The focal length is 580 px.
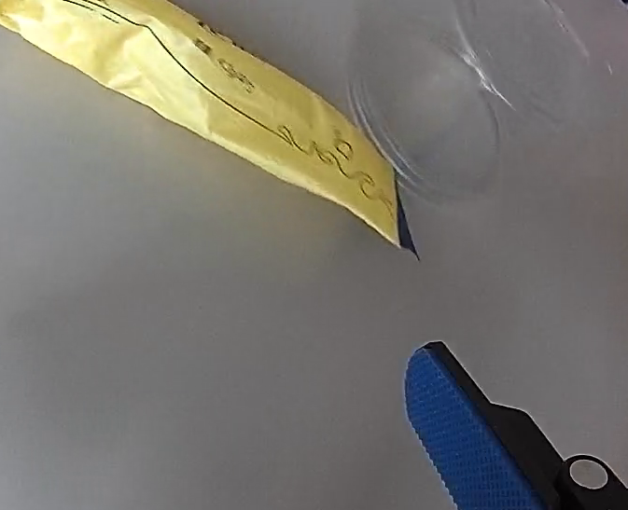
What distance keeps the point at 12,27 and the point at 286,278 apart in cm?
10.7

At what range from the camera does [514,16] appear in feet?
0.96

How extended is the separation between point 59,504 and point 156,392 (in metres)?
0.04

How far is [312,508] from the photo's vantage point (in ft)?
0.53

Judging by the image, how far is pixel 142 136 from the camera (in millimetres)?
161

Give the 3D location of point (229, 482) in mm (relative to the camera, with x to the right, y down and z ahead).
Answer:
(-21, 64, 151)

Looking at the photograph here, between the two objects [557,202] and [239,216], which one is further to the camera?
[557,202]

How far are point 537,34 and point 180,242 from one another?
252 millimetres

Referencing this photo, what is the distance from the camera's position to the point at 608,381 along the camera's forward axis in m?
0.25

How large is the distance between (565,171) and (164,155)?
20.4 cm

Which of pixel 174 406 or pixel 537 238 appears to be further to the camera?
pixel 537 238

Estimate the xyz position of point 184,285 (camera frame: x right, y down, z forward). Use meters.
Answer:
(-0.036, 0.009, 0.158)

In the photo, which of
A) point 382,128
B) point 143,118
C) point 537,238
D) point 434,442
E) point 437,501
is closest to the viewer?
point 434,442

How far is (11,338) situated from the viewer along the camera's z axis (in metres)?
0.13

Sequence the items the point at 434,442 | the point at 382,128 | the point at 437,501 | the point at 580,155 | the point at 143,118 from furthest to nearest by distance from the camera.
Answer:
1. the point at 580,155
2. the point at 382,128
3. the point at 437,501
4. the point at 143,118
5. the point at 434,442

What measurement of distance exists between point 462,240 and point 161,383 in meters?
0.13

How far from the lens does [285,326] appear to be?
0.561ft

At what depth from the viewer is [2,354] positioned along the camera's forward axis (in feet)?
0.42

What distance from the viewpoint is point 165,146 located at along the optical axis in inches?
6.47

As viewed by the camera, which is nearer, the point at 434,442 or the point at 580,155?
the point at 434,442

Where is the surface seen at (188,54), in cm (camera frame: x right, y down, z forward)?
(-3.2, -5.3, 14.3)

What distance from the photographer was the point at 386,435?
181 millimetres

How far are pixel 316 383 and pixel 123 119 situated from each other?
9.8cm
